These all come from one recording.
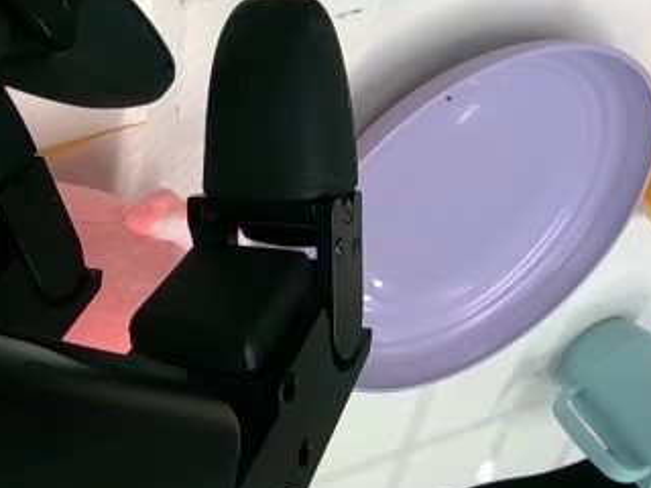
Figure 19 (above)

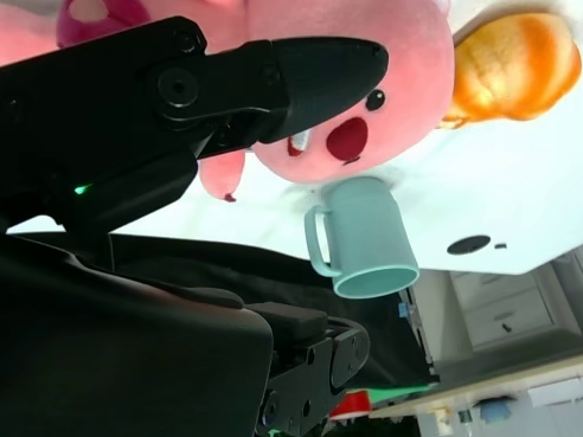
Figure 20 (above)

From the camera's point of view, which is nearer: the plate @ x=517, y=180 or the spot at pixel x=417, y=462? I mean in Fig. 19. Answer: The plate @ x=517, y=180 is the nearer one.
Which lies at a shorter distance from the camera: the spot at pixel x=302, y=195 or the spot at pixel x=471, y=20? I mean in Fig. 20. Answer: The spot at pixel x=471, y=20 is closer to the camera.
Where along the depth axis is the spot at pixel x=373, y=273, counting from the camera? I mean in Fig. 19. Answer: Roughly 38.5 cm.
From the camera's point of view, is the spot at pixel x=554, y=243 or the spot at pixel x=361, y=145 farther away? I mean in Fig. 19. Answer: The spot at pixel x=554, y=243 is more distant.
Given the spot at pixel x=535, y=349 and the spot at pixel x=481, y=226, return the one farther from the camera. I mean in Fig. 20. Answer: The spot at pixel x=535, y=349, by depth.
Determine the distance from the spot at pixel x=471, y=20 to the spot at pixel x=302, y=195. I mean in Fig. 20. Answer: They're about 22.1 cm apart.
